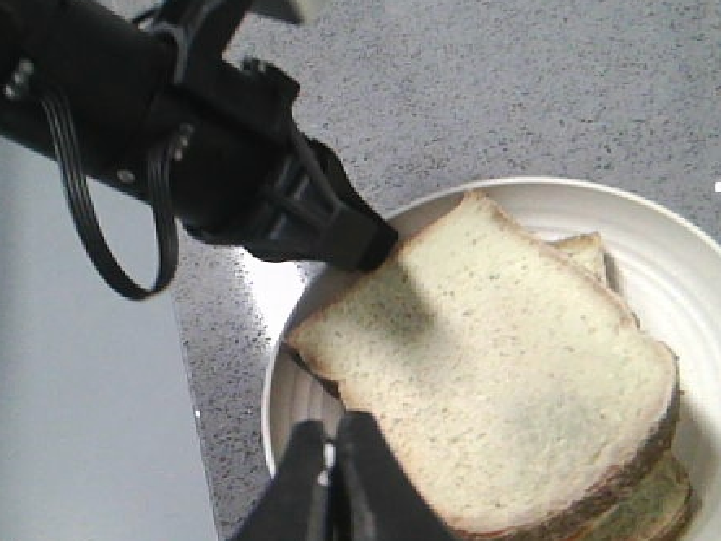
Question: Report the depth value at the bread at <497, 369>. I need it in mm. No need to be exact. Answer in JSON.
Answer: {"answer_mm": 296}

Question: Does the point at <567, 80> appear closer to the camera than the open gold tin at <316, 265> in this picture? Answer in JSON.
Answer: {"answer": null}

